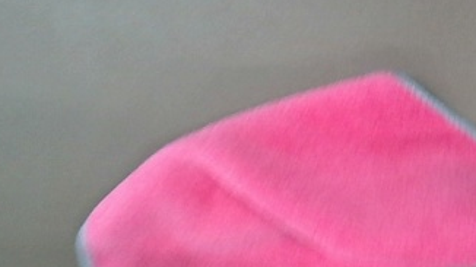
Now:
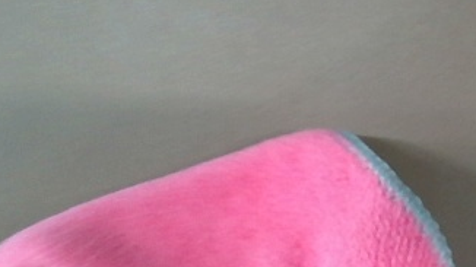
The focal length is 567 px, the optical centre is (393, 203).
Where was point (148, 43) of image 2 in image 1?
[214, 22]
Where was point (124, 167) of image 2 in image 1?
[194, 108]
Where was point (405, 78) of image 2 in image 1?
[390, 49]
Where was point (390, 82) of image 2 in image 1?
[380, 52]
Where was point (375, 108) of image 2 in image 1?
[370, 69]
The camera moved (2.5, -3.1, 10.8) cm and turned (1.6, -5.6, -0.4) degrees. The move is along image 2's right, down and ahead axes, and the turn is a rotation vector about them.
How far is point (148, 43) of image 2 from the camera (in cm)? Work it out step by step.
Match in image 1: (214, 22)
Lens distortion: small
Without the rotation = (214, 22) rotated by (-1.6, 5.6, 0.4) degrees = (276, 43)
Disparity in x = 276 - 148 = 128 px
Pixels from centre = 276 - 393 = -117 px
Depth = (focal length × move right - pixels from centre × move ahead) / disparity = (567 × 2.5 - (-117) × 10.8) / 128 = (1417.5 - (-1263.6)) / 128 = 2681.1 / 128 = 20.9 cm
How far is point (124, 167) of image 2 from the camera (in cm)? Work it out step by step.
Match in image 1: (194, 108)
Lens distortion: small
Without the rotation = (194, 108) rotated by (-1.6, 5.6, 0.4) degrees = (256, 126)
Disparity in x = 256 - 124 = 132 px
Pixels from centre = 256 - 393 = -137 px
Depth = (focal length × move right - pixels from centre × move ahead) / disparity = (567 × 2.5 - (-137) × 10.8) / 132 = (1417.5 - (-1479.6)) / 132 = 2897.1 / 132 = 21.9 cm
